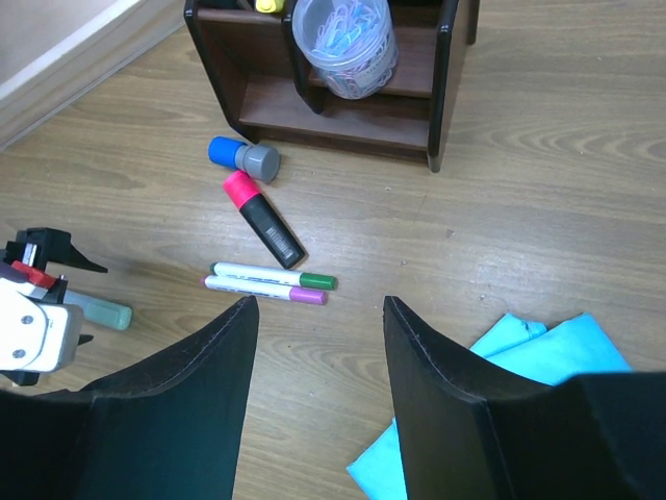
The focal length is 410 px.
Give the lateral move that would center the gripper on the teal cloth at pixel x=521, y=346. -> Should be 14.5 centimeters to the right.
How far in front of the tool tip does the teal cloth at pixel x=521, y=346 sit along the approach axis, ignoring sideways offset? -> 5.9 centimeters forward.
